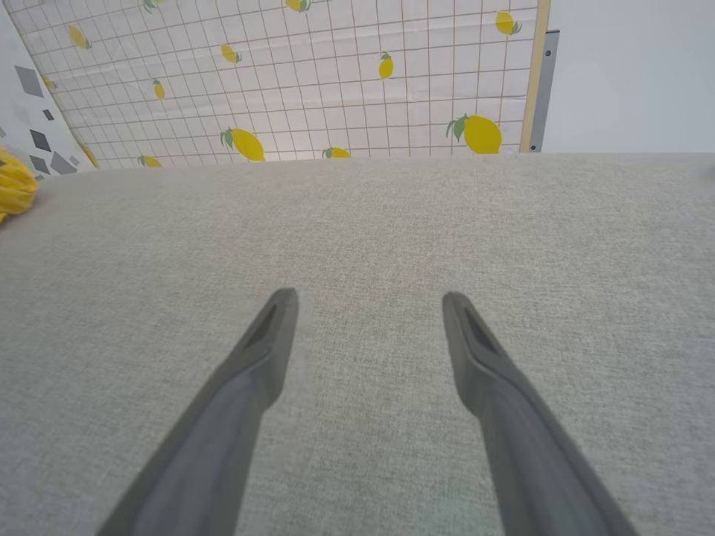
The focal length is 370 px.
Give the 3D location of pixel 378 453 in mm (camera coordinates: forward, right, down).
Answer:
(136, 8, 69)

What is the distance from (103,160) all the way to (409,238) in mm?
1224

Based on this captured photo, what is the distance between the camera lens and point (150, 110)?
37.64 inches

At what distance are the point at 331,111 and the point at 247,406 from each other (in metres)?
0.867

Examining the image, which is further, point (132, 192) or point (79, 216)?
point (132, 192)

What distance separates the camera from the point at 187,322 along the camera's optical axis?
203mm

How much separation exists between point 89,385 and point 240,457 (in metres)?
0.162

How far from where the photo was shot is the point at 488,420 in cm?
7.5

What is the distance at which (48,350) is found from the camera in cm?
20.3

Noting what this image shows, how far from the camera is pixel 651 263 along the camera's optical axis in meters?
0.193

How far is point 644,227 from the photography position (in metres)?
0.218

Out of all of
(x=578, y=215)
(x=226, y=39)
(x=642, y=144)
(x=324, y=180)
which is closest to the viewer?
(x=578, y=215)

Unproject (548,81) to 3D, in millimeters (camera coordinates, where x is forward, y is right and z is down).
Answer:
(832, 439, -428)

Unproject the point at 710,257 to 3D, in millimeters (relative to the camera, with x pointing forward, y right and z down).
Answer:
(192, 190, -6)

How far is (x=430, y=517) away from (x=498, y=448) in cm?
6.7

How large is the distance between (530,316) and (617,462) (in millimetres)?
67

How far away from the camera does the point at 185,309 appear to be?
0.211m

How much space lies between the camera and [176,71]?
872 millimetres

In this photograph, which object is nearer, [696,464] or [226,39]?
[696,464]

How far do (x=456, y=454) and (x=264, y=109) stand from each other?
91.3 centimetres

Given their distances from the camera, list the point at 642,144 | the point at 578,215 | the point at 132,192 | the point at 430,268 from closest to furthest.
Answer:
the point at 430,268 < the point at 578,215 < the point at 132,192 < the point at 642,144

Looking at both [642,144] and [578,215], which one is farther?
[642,144]

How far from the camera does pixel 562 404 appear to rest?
0.139 meters
